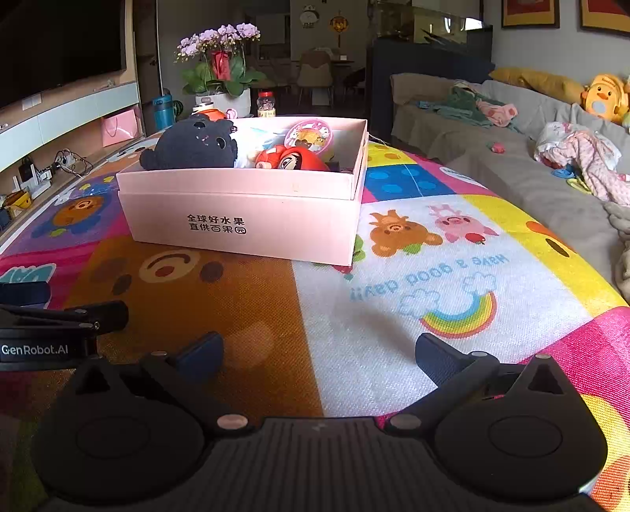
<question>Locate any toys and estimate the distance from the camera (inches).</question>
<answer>(232, 152), 8 inches</answer>
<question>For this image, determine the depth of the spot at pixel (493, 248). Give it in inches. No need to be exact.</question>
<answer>8</answer>
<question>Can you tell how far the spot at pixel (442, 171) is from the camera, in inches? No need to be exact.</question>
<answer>14</answer>
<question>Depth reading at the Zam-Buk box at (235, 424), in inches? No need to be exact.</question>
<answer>Zam-Buk box not found</answer>
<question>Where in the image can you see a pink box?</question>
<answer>(244, 221)</answer>
